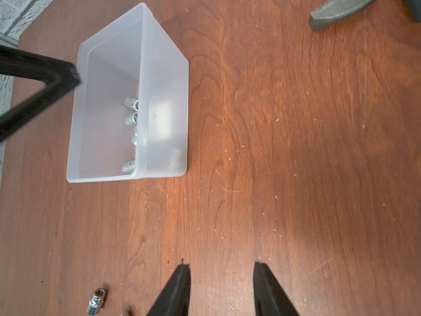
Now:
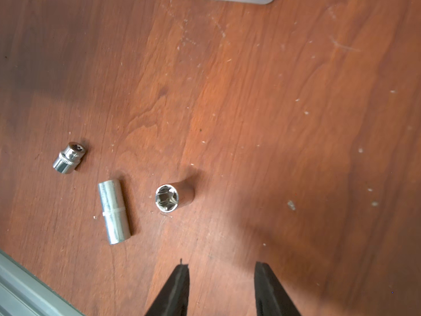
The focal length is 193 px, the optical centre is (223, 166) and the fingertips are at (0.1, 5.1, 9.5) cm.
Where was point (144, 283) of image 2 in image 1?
out of view
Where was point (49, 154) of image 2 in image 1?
[85, 299]
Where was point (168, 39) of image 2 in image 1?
[140, 204]
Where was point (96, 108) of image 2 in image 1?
[108, 258]
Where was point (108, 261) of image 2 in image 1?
out of view
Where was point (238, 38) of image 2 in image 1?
[175, 197]
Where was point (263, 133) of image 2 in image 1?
[202, 257]
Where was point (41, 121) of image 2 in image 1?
[79, 274]
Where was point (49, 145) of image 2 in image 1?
[85, 291]
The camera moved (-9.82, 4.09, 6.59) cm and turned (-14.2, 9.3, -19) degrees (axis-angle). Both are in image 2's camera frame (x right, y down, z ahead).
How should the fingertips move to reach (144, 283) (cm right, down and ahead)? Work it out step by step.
Same point in image 1: out of view, so can't triangulate
Depth by eye ≈ 16.1 cm
Right of the camera ≈ -6.6 cm
Down from the camera ≈ 9.1 cm
From the fingertips = (right, down, depth) - fingertips = (-6.6, 9.1, 16.1) - (0.1, 5.1, 9.5) = (-6.7, 4.0, 6.6) cm
Between the fingers? no
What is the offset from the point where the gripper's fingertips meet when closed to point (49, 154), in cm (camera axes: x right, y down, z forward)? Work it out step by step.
Same point in image 1: (85, 299)
Lens distortion: small, but non-square pixels can throw off triangulation
Depth by eye ≈ 20.0 cm
Right of the camera = (x - centre x) * depth / focal length = (49 - 223) * 20.0 / 193 = -18.0 cm
Down from the camera = (y - centre y) * depth / focal length = (154 - 166) * 20.0 / 193 = -1.2 cm
From the fingertips = (right, down, depth) - fingertips = (-18.0, -1.2, 20.0) - (0.1, 5.1, 9.5) = (-18.1, -6.3, 10.5) cm
Between the fingers? no
